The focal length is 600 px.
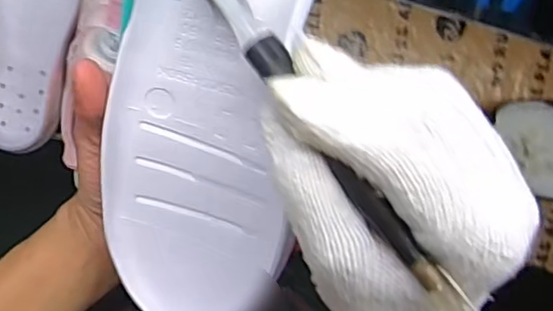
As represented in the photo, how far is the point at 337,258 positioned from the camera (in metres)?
0.23

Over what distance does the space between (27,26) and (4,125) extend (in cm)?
9.8

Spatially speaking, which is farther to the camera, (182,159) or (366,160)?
(182,159)

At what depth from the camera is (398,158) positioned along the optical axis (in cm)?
20.6

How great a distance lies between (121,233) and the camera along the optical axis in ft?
1.03

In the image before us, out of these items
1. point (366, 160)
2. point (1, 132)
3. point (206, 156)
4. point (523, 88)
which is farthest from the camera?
point (523, 88)

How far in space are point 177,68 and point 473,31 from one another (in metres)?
0.45

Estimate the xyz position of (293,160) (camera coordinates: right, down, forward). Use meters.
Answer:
(0.006, 0.002, 0.223)

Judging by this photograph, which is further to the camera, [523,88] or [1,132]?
[523,88]

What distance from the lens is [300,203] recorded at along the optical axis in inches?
8.87

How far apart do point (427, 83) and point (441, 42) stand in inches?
17.50

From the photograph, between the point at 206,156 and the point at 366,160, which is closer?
the point at 366,160

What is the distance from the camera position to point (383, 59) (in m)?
0.65

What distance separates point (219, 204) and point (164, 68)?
0.08m

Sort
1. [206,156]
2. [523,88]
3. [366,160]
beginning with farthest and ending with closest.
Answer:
1. [523,88]
2. [206,156]
3. [366,160]

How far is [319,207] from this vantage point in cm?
22.5

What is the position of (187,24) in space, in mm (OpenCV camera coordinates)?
(-41, -60, 274)

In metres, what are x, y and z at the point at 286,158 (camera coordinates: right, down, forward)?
(0.003, 0.001, 0.224)

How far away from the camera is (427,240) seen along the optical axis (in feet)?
0.70

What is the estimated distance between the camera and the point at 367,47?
2.088 feet

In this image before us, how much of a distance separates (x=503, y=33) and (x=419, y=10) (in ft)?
0.30

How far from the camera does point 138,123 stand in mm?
298

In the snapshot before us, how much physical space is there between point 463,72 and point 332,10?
15.1 centimetres
